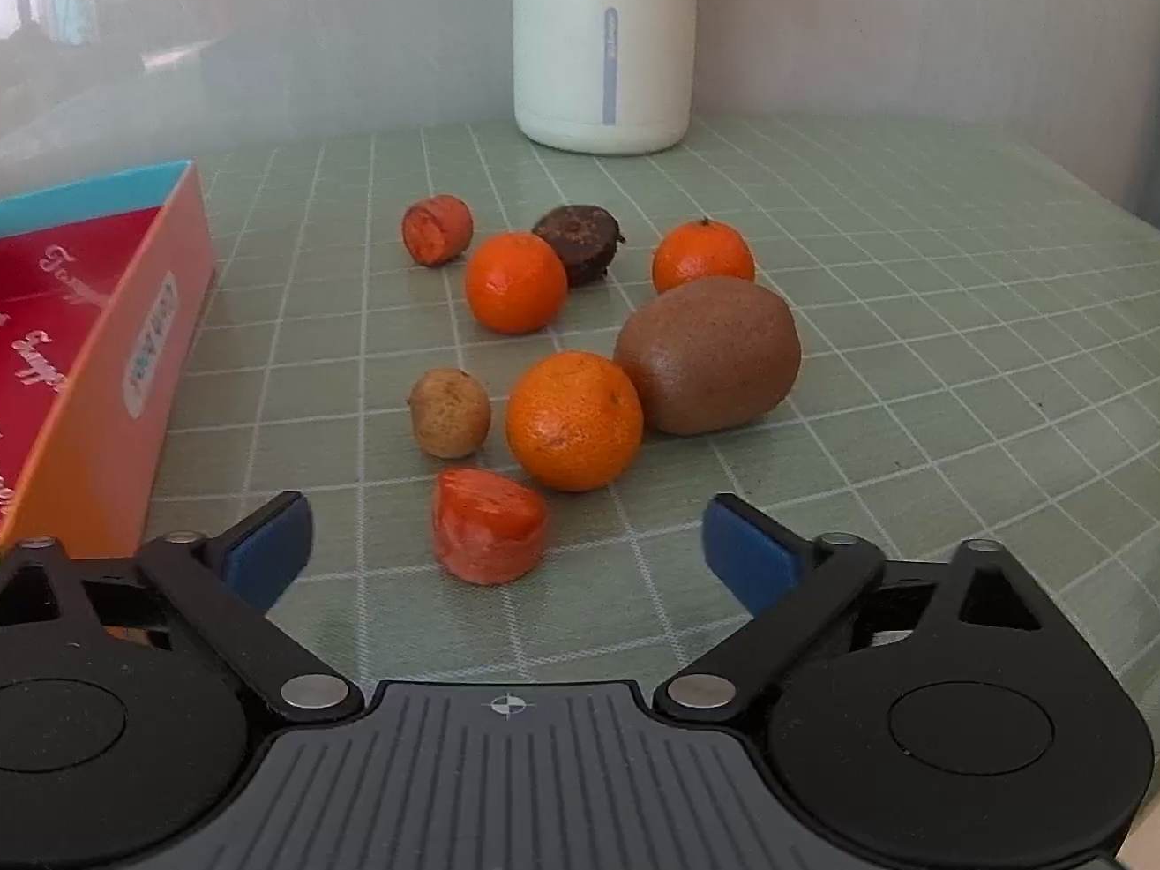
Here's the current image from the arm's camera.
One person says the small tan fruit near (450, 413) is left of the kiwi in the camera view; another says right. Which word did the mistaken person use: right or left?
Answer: right
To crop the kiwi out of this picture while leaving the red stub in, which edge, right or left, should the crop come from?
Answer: right
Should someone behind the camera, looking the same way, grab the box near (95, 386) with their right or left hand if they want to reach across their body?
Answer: right
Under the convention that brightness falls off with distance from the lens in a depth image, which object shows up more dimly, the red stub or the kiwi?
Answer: the red stub
